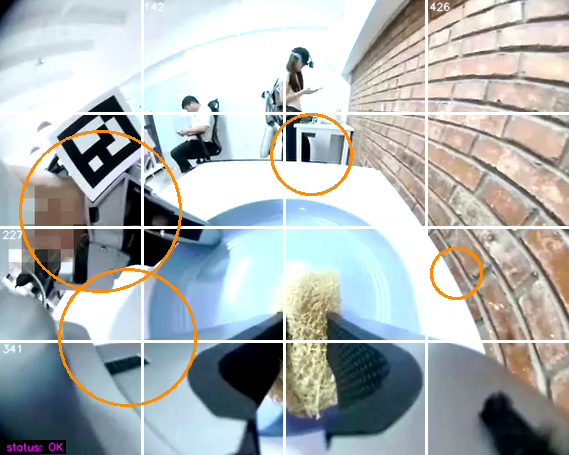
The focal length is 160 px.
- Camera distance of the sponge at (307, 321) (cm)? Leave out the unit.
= 9.2
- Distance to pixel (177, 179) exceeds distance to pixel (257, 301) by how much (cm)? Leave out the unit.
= 268.9
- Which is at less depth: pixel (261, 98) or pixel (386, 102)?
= pixel (386, 102)
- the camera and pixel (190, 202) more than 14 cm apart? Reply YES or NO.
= YES.
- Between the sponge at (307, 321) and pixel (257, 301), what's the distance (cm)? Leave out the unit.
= 7.6
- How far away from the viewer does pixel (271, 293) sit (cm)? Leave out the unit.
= 16.0
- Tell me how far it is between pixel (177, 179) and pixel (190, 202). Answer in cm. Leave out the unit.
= 324.6
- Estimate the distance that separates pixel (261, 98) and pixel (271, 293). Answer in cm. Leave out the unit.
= 290.5
